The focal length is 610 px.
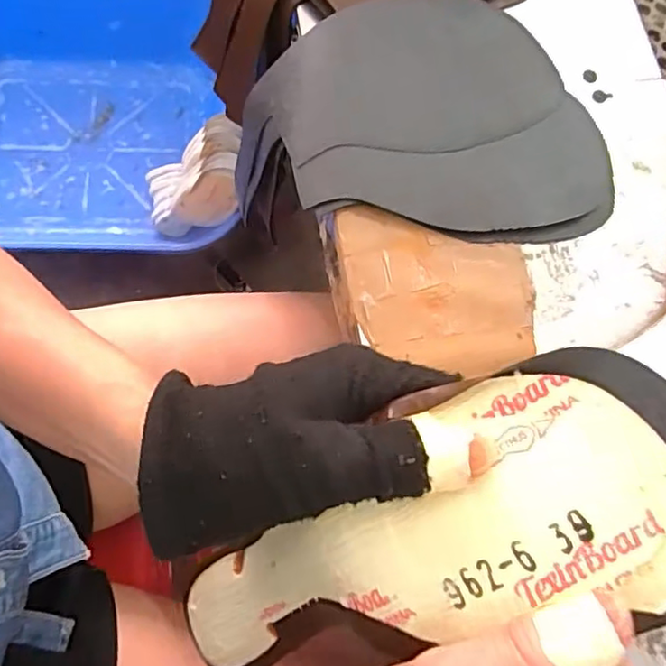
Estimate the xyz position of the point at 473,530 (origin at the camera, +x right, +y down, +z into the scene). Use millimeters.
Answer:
(42, 61, 209)

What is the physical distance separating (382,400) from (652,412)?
0.265 ft

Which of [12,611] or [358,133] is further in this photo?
[358,133]

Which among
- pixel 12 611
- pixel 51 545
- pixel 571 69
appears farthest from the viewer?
pixel 571 69

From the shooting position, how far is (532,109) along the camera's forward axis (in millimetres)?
401

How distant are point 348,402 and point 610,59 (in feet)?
1.127

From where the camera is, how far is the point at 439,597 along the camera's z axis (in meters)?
0.211

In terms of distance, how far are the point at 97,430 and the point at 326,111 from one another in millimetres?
240

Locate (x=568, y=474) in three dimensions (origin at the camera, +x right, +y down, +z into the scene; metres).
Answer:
(0.070, 0.041, 0.203)

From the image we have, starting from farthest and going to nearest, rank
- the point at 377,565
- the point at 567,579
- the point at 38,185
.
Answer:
1. the point at 38,185
2. the point at 377,565
3. the point at 567,579

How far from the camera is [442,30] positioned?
1.269 ft

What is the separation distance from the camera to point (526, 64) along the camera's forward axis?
0.407m

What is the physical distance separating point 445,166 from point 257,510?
252 mm

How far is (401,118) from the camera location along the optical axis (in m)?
0.375

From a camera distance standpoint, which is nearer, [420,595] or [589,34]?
[420,595]

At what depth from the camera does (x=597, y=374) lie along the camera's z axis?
0.206m

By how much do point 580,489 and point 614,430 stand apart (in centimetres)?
2.1

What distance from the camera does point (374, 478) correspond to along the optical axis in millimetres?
202

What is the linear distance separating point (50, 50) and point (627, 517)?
48.24 inches

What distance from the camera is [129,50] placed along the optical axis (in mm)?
1094

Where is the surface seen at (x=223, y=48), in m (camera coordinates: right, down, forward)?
(-0.091, -0.235, 0.474)

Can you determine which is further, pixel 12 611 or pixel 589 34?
pixel 589 34

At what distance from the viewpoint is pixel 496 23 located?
404 millimetres
